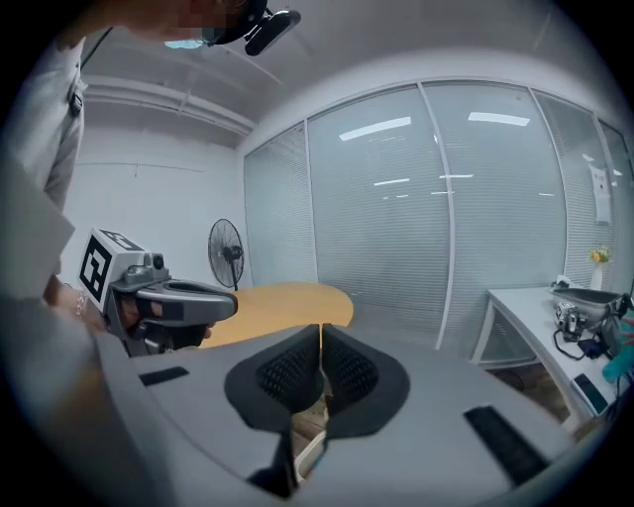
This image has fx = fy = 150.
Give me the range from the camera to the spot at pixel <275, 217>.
around 1.57 m
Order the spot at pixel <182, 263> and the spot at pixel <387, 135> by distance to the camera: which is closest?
the spot at pixel <387, 135>
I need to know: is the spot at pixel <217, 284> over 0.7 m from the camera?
yes
